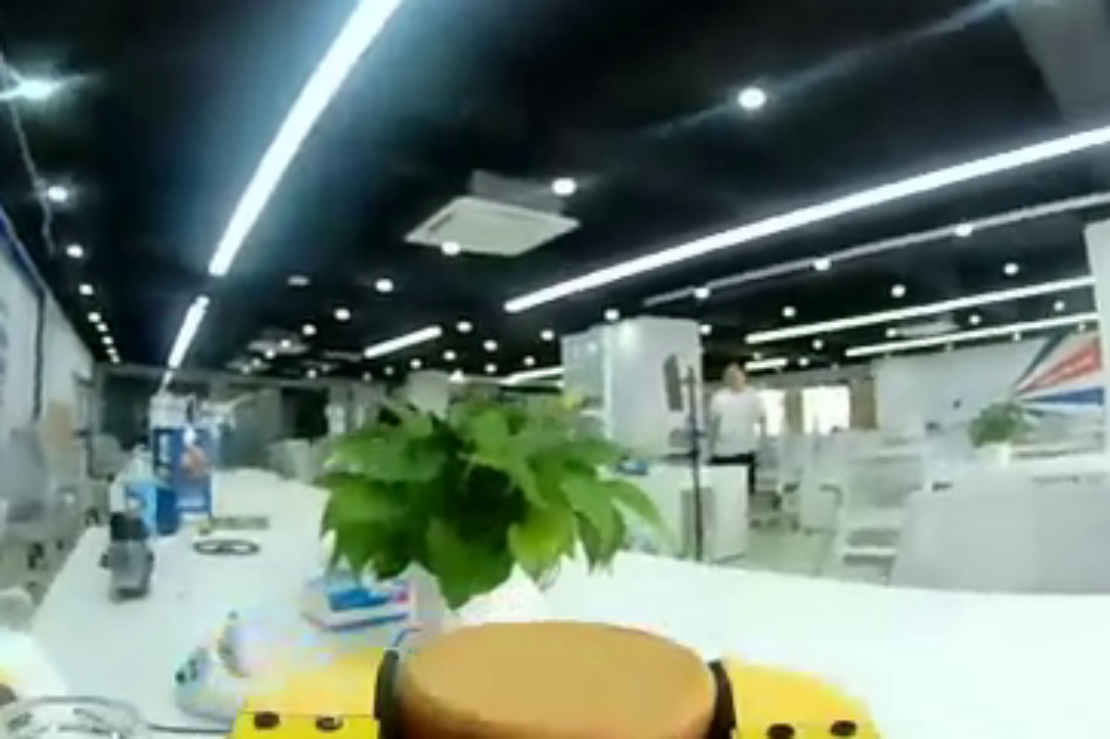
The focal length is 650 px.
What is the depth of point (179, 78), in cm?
269.1
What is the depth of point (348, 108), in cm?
324.1
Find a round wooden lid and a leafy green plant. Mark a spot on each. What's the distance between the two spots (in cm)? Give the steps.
Round wooden lid: at (553, 734), depth ≈ 7.3 cm
Leafy green plant: at (473, 495), depth ≈ 62.5 cm
Offset in the image plane ≈ 12.6 cm
Depth offset = 62.5 − 7.3 = 55.2 cm
Total distance = √(offset in the image plane² + depth offset²) = √(12.6² + 55.2²) = 56.6 cm
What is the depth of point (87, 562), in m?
0.975
